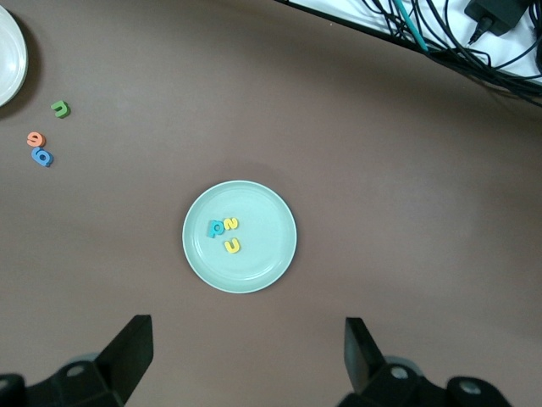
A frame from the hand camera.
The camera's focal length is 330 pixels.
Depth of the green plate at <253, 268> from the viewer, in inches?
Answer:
approx. 23.4 in
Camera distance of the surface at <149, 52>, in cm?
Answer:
approx. 57.2 cm
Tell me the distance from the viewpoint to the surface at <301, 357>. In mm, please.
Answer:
approx. 612 mm
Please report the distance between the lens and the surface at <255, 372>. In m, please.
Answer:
approx. 0.613 m
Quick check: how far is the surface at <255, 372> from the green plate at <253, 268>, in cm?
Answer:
approx. 20.1 cm
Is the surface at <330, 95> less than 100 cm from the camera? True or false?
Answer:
true
